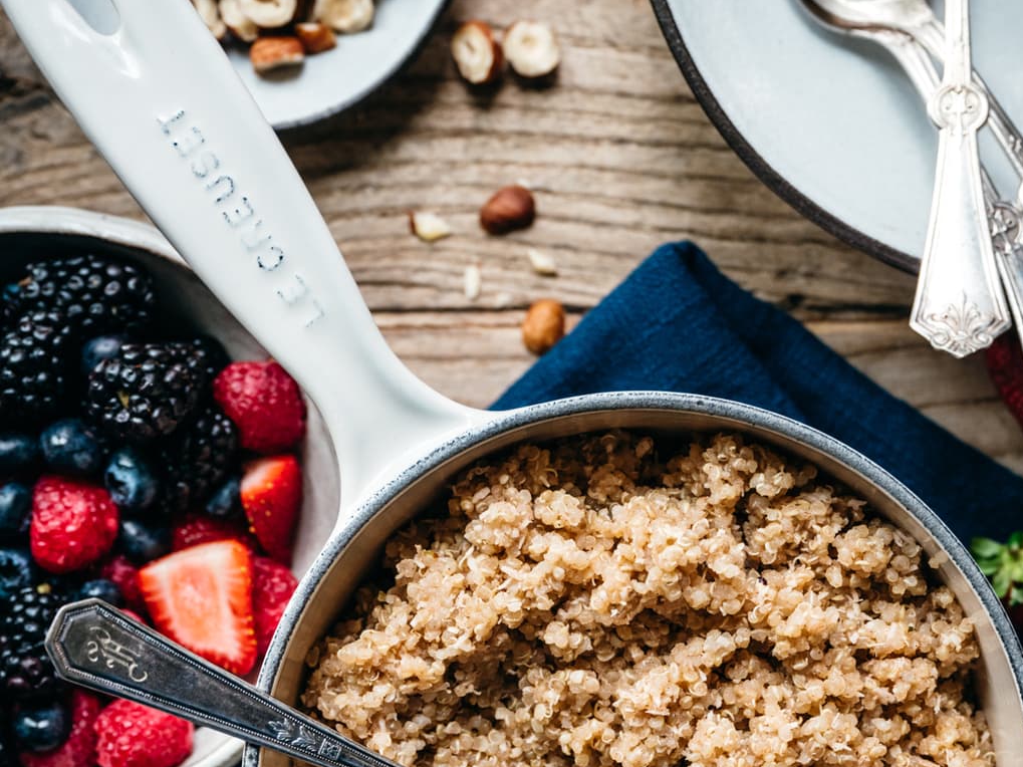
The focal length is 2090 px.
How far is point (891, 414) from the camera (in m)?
0.537
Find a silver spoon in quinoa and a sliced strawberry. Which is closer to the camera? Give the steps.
Silver spoon in quinoa: pixel (291, 732), depth ≈ 44.4 cm
Sliced strawberry: pixel (205, 601), depth ≈ 52.4 cm
Compare the depths: 44.4 < 52.4
Closer: silver spoon in quinoa
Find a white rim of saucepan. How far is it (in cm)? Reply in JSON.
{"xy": [610, 414], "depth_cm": 46.7}
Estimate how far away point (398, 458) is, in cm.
47.2
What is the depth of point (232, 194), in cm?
45.7
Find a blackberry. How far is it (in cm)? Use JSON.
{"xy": [147, 389], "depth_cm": 51.2}
